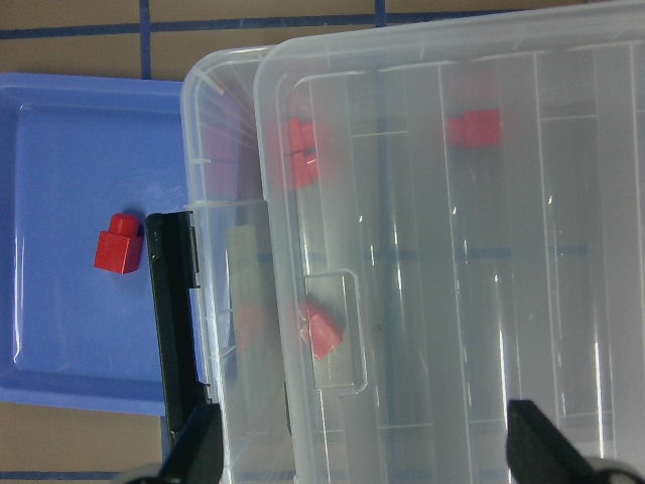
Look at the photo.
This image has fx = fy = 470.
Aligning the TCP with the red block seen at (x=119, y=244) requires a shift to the left.
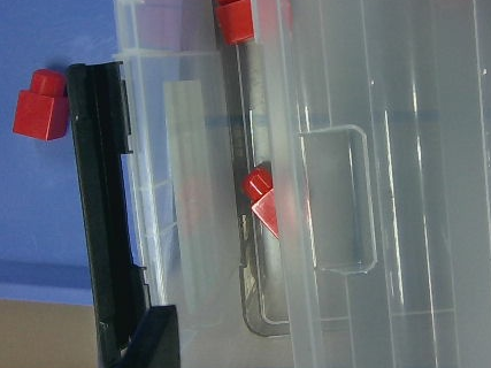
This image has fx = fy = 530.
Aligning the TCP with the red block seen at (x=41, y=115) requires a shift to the left.
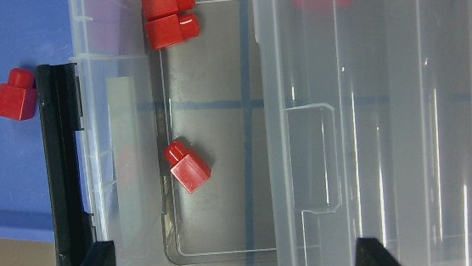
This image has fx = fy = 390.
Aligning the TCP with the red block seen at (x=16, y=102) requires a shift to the left.
